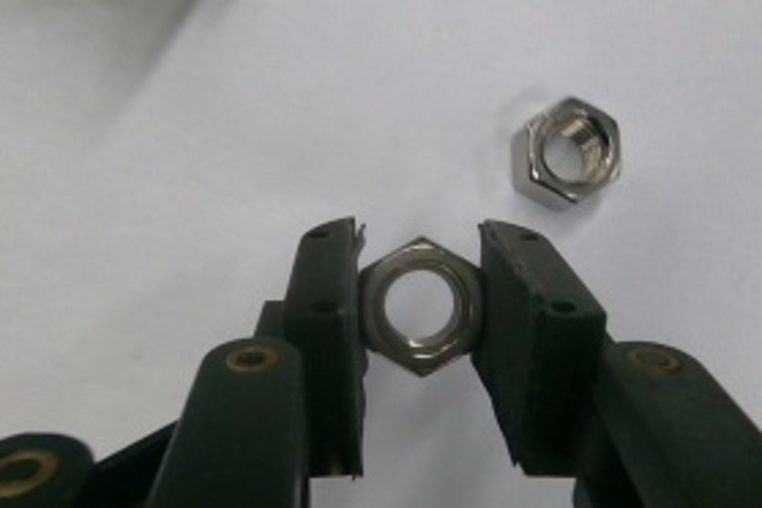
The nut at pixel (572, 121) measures 2.4 centimeters across.
